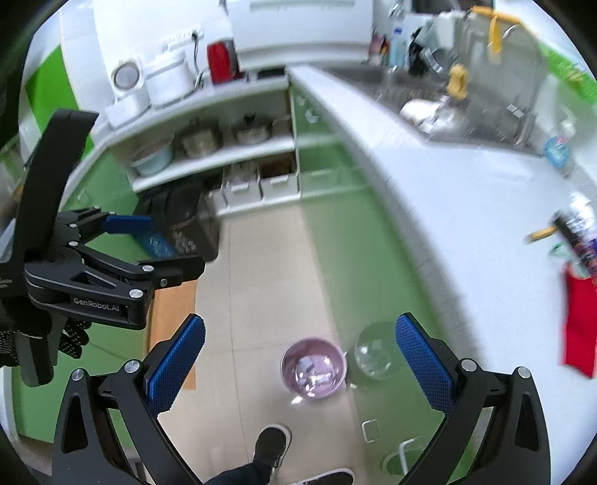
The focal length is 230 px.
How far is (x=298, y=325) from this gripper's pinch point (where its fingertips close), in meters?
0.86

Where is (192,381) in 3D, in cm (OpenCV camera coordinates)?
(-47.5, 56.0, 81.0)

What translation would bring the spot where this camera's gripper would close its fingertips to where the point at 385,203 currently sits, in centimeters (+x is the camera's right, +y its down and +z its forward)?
(8.3, -8.7, 8.4)

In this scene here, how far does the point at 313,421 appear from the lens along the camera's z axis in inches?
27.56

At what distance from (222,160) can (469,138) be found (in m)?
1.06

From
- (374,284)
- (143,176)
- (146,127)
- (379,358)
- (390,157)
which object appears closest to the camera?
(390,157)

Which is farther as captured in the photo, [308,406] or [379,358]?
[308,406]

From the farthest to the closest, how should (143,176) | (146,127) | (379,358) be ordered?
(143,176)
(146,127)
(379,358)

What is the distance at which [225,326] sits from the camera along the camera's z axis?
3.157 feet

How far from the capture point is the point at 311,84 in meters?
0.43

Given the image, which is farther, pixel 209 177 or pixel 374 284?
pixel 209 177

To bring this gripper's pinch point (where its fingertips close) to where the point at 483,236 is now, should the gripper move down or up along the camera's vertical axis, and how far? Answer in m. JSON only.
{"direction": "up", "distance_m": 0.050}

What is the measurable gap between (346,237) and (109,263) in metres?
0.42

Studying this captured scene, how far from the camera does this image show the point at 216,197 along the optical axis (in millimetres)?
1194

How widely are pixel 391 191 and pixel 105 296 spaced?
8.69 inches

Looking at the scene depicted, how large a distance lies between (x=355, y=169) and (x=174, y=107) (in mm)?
913

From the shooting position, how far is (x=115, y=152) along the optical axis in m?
0.81

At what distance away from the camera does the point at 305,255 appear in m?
1.16

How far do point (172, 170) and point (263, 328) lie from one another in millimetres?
940

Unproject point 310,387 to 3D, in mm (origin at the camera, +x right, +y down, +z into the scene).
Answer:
(39, 500, 754)

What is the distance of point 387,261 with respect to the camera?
260 mm

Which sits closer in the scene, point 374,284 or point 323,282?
point 374,284

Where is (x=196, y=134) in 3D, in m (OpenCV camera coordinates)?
(-0.517, -0.592, 0.948)

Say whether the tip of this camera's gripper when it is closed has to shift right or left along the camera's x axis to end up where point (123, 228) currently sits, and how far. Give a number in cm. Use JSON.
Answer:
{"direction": "left", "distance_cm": 16.6}

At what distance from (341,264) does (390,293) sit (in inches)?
11.54

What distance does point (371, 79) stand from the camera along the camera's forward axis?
70.7 centimetres

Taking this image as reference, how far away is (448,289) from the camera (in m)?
0.13
